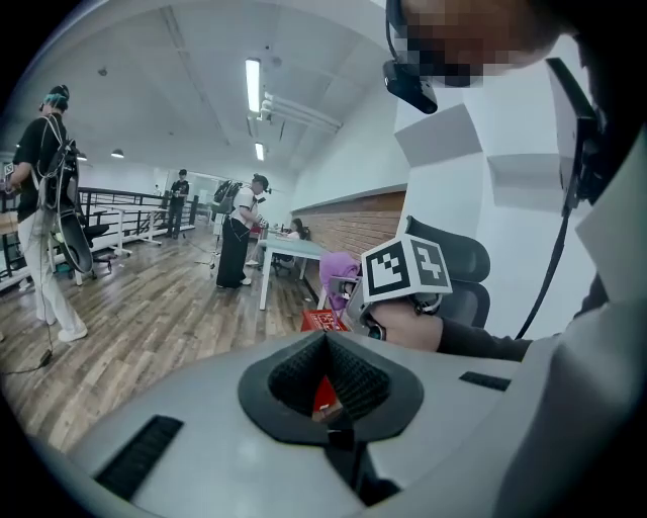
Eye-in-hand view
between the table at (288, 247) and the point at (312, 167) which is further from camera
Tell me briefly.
I think the point at (312, 167).
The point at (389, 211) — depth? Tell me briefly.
The point at (389, 211) sits about 1.16m away.
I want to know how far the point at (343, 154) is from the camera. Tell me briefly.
Approximately 1.83m.
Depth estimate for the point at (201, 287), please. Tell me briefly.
I'd say 1.64m.
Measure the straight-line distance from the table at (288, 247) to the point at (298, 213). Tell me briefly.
The distance is about 2.92m.
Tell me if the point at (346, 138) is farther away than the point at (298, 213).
no
